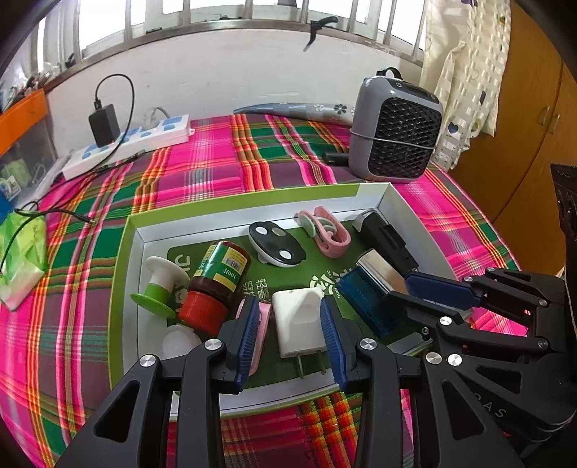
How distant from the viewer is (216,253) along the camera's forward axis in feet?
0.435

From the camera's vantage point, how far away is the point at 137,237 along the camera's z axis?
0.155 meters

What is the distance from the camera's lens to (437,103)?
17.2 centimetres

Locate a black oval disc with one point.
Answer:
(276,243)

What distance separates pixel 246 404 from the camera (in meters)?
0.106

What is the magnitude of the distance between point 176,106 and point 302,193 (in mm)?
449

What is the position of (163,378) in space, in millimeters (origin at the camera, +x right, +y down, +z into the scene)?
(-45, 49, 61)

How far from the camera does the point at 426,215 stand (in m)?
0.230

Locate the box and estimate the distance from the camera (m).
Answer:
[231, 219], 0.179 m

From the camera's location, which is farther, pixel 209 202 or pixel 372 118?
pixel 372 118

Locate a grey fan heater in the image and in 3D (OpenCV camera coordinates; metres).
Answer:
(394, 128), at (0.113, -0.124, 0.193)

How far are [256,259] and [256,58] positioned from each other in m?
0.493

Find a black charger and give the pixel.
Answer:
(105, 124)

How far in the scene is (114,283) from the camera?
0.356ft

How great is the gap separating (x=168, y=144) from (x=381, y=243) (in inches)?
12.68

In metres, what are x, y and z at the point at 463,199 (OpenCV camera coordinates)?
(0.288, -0.074, 0.274)

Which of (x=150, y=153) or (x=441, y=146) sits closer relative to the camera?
(x=150, y=153)

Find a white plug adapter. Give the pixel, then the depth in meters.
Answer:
(297,320), 0.122 meters

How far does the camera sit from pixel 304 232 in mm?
191

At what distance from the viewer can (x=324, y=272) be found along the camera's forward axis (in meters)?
0.168

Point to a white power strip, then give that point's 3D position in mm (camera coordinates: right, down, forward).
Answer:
[126,146], at (-250, -153, 253)

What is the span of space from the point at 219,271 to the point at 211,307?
0.86 inches
